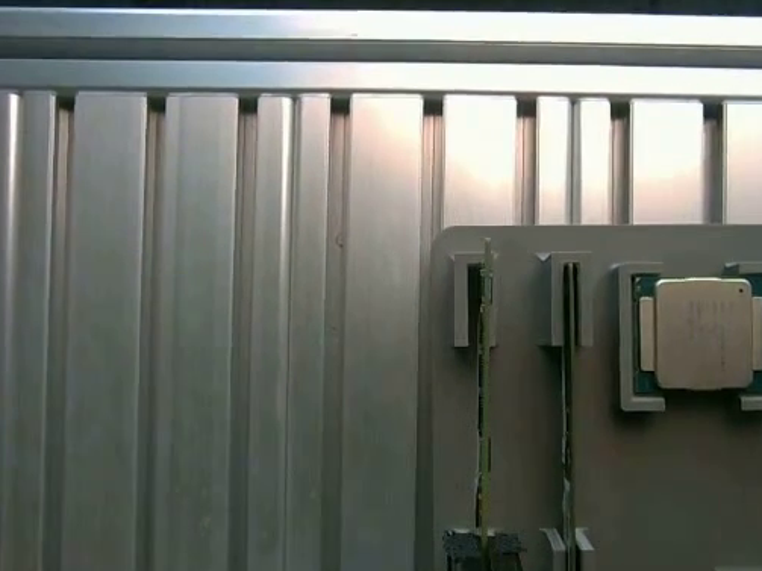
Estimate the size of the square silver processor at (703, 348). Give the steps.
Actual span ≈ 4.3 cm
Opposite edges: (703, 279), (703, 390)
Span in the image = 390 − 279 = 111 px
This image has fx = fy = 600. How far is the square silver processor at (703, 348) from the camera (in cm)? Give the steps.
Distance from the camera = focal length × actual span / span in the image = 600 × 4.3 / 111 = 23.2 cm
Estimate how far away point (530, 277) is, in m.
0.246
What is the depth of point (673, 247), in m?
0.246
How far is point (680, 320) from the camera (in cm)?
23.1
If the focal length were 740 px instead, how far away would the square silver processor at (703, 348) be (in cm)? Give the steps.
Distance from the camera = focal length × actual span / span in the image = 740 × 4.3 / 111 = 28.7 cm
